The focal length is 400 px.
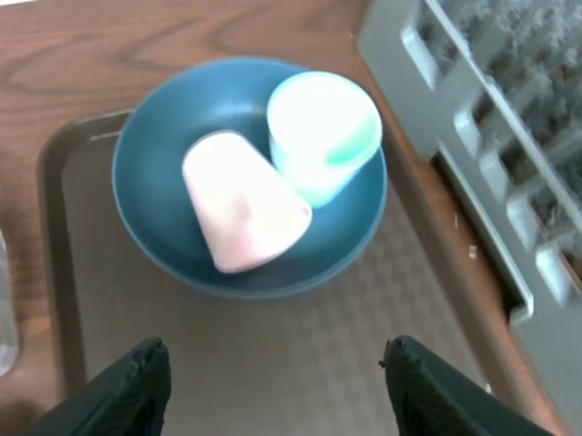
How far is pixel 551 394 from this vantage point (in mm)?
293

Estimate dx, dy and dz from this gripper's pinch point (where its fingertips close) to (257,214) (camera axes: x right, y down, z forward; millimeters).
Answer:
(-20, -36, 190)

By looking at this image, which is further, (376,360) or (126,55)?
(126,55)

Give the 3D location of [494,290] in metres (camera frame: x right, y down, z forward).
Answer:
(0.165, 0.059, 0.326)

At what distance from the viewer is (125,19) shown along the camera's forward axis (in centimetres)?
40.1

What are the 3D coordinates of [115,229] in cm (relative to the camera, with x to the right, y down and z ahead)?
(-14.1, 0.9, 31.0)

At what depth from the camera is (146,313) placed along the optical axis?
0.286 metres

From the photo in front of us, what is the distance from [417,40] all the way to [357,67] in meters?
0.079

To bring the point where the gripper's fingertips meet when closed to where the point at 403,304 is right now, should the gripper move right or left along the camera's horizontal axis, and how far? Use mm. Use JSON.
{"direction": "right", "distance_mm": 93}

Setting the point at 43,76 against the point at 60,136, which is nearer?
the point at 60,136

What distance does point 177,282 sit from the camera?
0.980 feet

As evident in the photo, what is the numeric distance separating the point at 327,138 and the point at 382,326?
152mm

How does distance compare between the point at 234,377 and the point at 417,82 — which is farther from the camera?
the point at 417,82

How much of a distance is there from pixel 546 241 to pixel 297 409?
0.205m

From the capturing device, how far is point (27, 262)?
0.288 m

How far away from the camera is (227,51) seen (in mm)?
399

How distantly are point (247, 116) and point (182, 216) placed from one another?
107 millimetres

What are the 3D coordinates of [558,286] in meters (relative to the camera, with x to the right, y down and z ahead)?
(0.179, 0.046, 0.269)

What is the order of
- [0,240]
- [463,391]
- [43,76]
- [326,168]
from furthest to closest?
[43,76] > [0,240] > [326,168] > [463,391]

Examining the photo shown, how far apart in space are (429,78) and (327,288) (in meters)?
0.194

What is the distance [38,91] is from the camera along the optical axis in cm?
35.2

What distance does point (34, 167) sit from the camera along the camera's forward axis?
320 millimetres

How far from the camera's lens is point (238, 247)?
28.2cm

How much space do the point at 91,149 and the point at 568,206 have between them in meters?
0.360

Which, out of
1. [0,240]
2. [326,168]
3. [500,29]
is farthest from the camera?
[500,29]

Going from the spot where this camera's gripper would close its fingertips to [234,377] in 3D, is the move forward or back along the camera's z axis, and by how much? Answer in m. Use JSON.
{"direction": "forward", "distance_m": 0.181}

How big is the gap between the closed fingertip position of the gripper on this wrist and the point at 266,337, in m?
0.203
